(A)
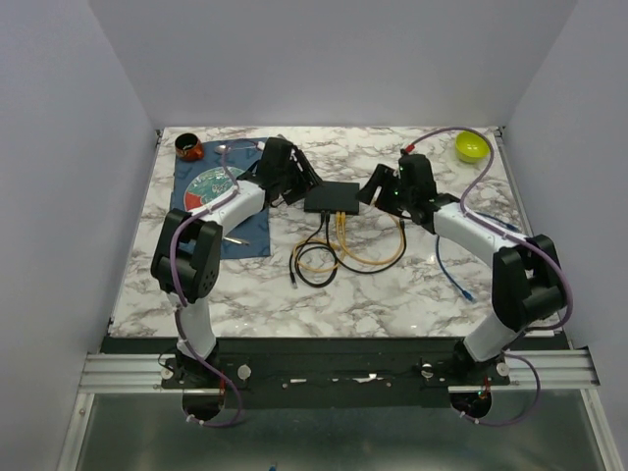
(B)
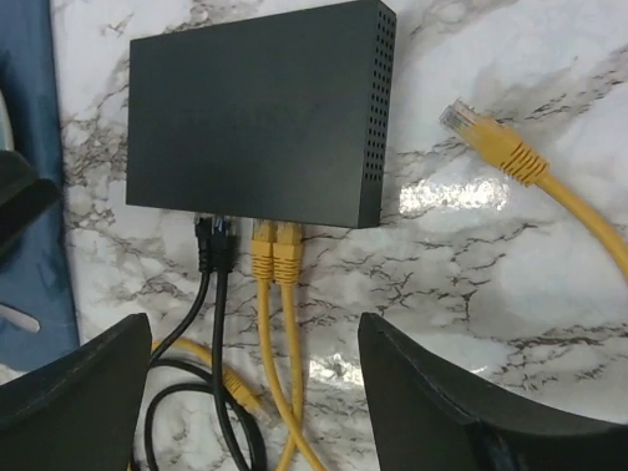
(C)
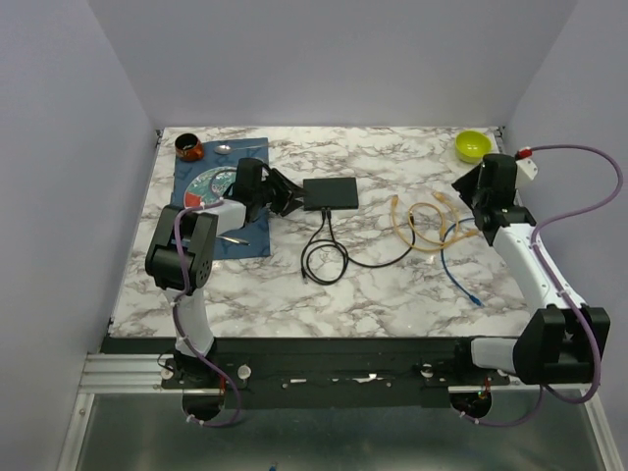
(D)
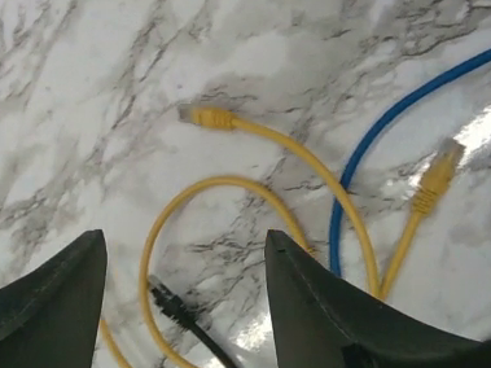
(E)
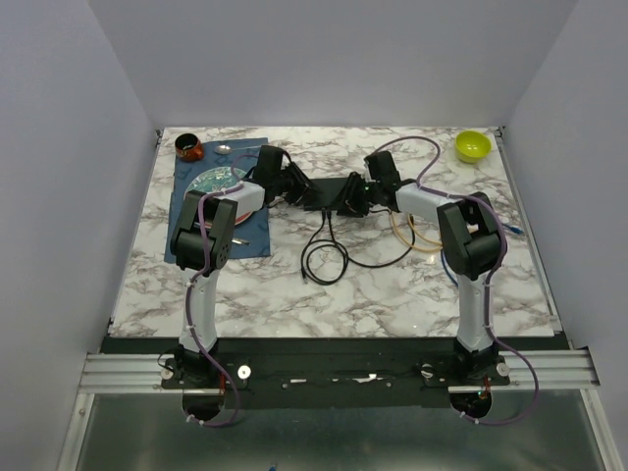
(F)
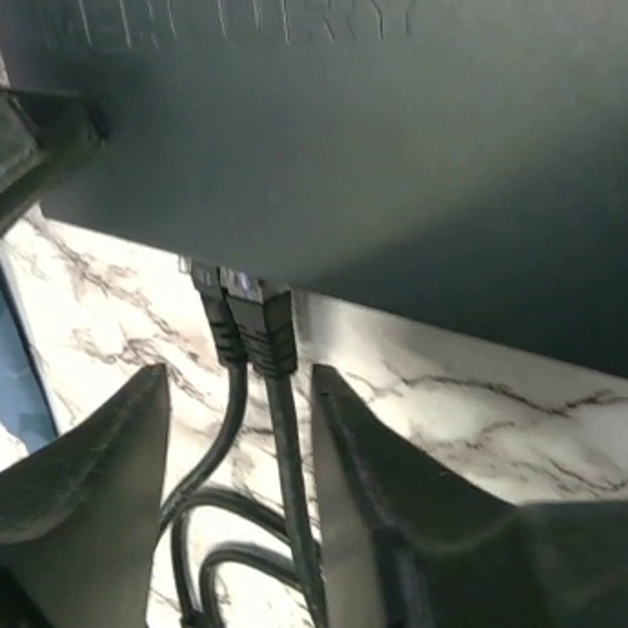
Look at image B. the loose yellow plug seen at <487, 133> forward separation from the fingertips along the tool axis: 7 cm
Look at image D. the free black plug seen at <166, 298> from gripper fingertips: 20 cm
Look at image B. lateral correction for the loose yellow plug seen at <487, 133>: Right
